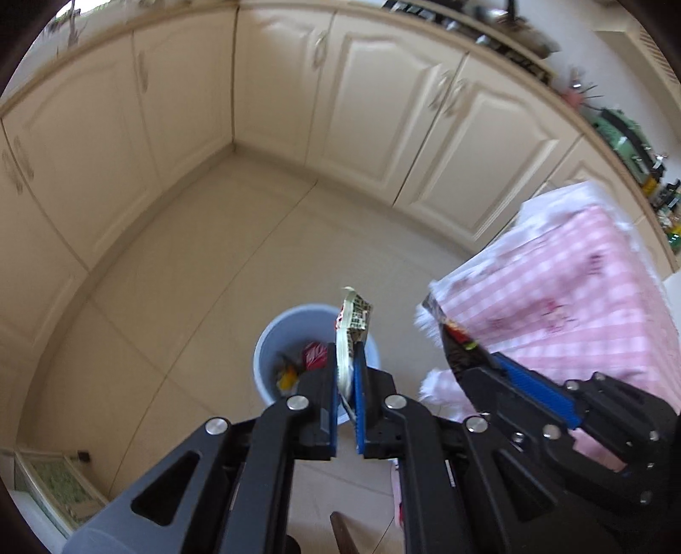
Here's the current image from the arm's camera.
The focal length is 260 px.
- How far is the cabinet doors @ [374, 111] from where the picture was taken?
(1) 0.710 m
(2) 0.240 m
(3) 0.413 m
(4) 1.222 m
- 1
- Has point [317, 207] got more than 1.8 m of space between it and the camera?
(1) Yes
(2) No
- 2
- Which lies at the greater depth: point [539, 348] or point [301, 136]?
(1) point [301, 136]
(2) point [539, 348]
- 1
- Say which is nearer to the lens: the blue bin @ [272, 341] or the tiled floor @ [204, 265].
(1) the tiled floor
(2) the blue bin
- 2
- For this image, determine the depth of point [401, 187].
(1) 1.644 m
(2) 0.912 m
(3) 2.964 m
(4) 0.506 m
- 2
